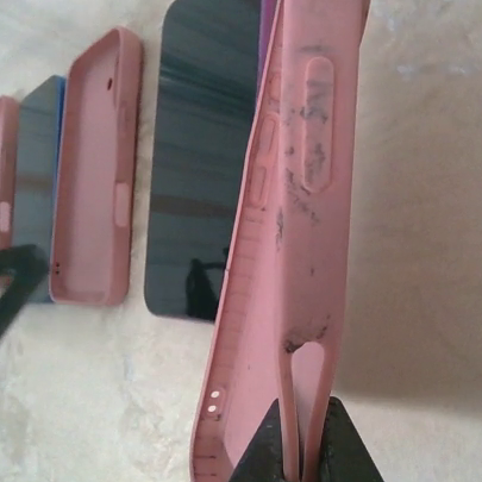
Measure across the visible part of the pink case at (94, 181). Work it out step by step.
True size ≈ 15.2 cm
Edge pixels: (87, 304), (103, 36)
Size in pixels = √((103 - 87)² + (304 - 36)²) = 268 px
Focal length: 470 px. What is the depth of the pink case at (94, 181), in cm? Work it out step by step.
Depth = focal length × true size / size in pixels = 470 × 15.2 / 268 = 26.7 cm
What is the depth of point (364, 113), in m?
0.15
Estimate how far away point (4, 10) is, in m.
0.42
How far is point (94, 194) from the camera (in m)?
0.27
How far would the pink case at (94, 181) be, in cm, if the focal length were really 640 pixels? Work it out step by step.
Depth = focal length × true size / size in pixels = 640 × 15.2 / 268 = 36.3 cm
